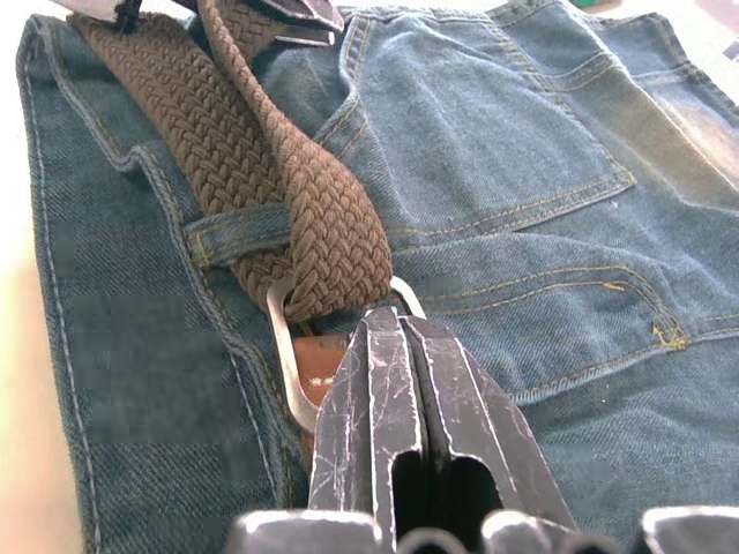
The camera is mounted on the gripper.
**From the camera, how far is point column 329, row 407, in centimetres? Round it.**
7

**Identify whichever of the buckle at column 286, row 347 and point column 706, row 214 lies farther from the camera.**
point column 706, row 214

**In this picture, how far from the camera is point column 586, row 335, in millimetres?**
160

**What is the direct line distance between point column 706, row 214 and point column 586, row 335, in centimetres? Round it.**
14

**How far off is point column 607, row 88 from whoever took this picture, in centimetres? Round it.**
28

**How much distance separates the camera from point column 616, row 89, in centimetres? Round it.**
28

